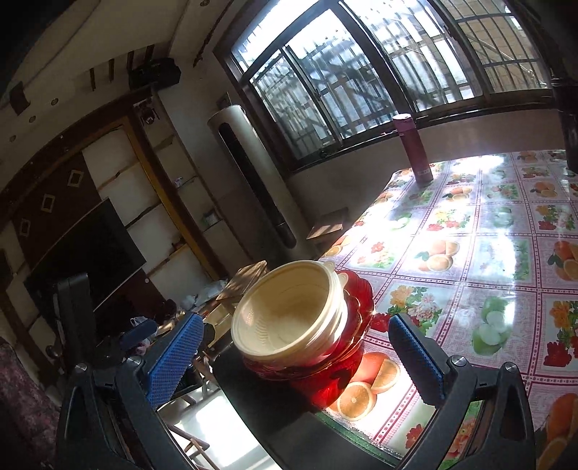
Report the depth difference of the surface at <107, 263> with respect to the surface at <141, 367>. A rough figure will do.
~51 inches

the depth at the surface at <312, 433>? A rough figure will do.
~7 inches

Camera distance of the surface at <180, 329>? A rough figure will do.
~3 inches

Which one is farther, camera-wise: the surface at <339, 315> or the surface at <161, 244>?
the surface at <161, 244>

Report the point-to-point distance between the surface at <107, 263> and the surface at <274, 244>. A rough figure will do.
~64 inches

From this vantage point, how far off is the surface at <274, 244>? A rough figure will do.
~88 inches

